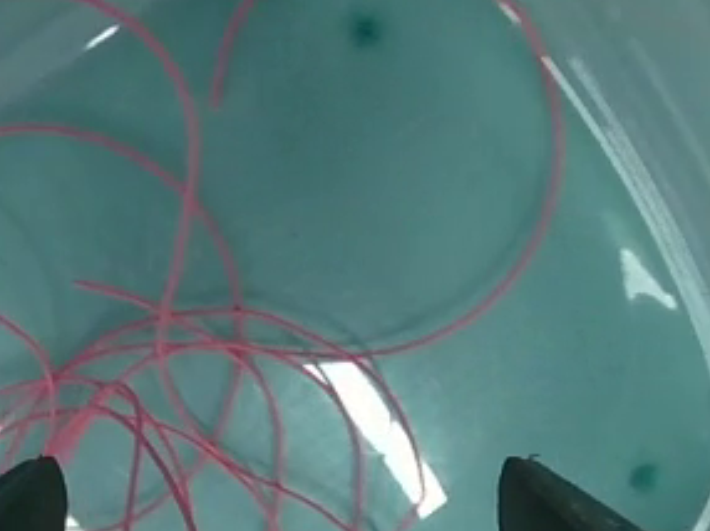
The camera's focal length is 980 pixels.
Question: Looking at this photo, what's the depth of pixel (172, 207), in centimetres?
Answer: 21.0 cm

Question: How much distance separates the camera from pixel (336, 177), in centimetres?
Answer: 21.5 cm

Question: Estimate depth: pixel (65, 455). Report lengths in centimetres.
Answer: 21.7 cm

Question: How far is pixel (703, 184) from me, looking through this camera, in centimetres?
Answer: 22.4 cm

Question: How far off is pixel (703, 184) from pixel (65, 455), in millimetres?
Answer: 156 mm

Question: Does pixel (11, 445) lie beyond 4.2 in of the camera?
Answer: yes

